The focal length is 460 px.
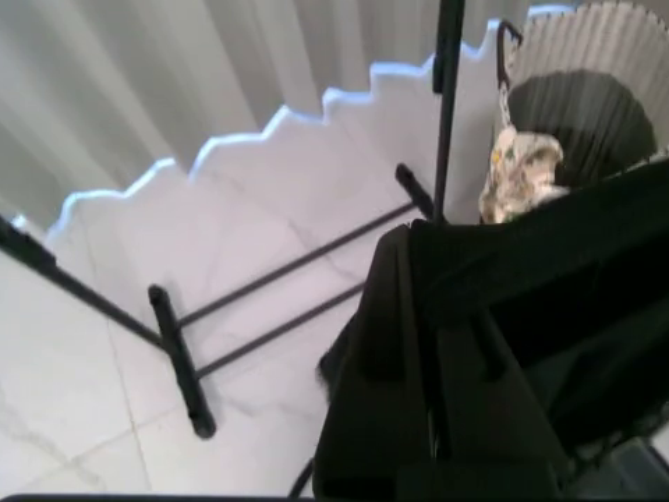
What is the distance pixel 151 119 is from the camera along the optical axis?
1.178m

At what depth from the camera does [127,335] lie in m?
1.124

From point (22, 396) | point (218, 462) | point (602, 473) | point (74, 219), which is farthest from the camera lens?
point (74, 219)

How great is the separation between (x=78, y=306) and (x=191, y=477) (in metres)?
0.527

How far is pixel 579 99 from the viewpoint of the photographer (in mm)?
1039

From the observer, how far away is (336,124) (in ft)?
4.542

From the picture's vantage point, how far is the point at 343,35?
124.8 centimetres

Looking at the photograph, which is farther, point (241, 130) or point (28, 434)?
point (241, 130)

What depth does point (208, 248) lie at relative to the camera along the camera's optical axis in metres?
1.222

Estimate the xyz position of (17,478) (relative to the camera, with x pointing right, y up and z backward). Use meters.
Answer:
(-0.658, -0.476, -0.993)

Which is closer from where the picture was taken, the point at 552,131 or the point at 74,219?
the point at 552,131

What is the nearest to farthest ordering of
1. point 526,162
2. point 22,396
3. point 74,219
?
point 526,162, point 22,396, point 74,219

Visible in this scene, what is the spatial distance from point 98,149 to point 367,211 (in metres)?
0.704

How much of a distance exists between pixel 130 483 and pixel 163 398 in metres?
0.174

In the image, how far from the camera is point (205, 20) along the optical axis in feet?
3.489

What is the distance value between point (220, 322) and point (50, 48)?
68.9 centimetres

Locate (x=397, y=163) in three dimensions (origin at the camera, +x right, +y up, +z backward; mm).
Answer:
(184, 250, -1287)

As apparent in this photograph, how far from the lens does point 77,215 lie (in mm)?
1311

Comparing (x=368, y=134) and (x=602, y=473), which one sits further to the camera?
(x=368, y=134)

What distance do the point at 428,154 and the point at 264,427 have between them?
0.843 meters

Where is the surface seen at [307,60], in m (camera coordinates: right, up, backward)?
(-0.070, 0.513, -1.228)

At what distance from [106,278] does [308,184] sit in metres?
0.579

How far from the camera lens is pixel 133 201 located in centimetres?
131.9
